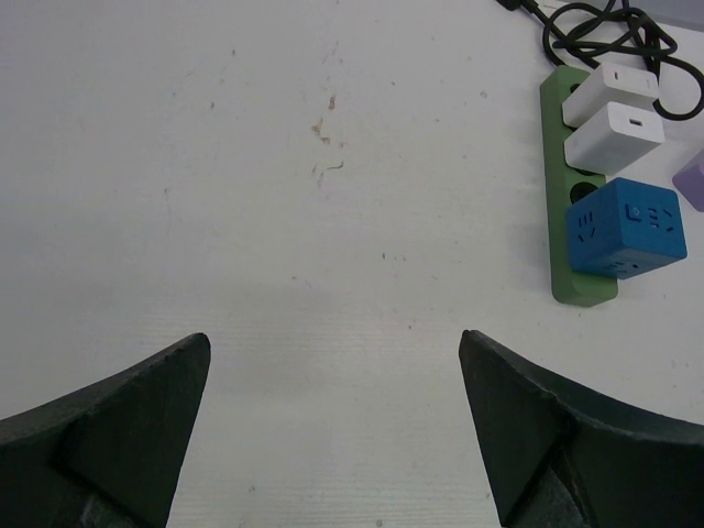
| viewer distance to pixel (315, 409) | 315 mm. |
| viewer distance to pixel (620, 441) | 61 mm. |
| pixel (539, 147) range from camera | 435 mm. |
| pixel (409, 156) or pixel (425, 377) farther away | Pixel (409, 156). |
| proximity winner pixel (578, 111) vs pixel (407, 358) | Pixel (407, 358). |
| distance pixel (407, 358) to pixel (425, 377) | 21 mm. |
| estimated 3D distance, pixel (620, 441) to pixel (315, 409) | 275 mm. |
